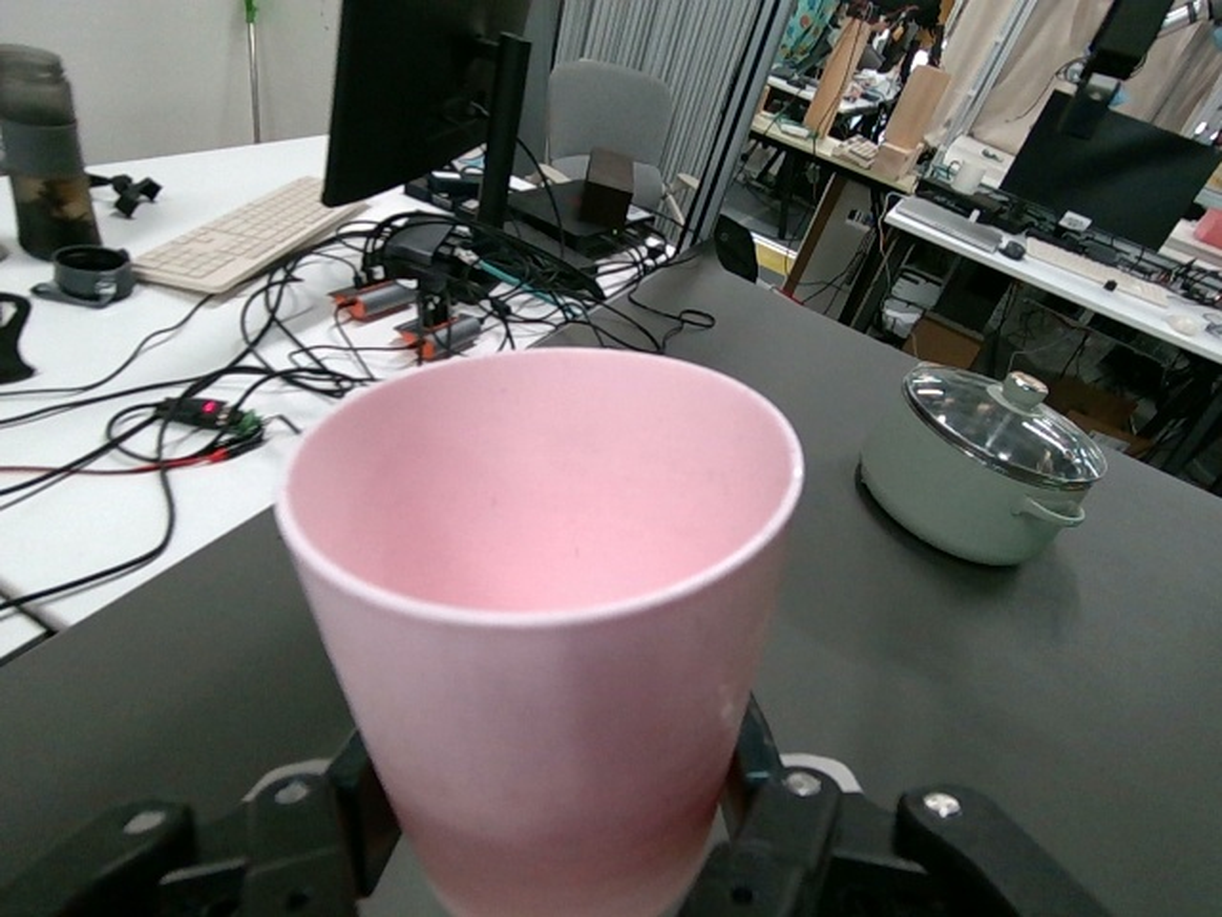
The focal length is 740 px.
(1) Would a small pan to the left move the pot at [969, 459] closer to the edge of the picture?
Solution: yes
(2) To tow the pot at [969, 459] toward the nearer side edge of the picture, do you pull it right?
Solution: yes
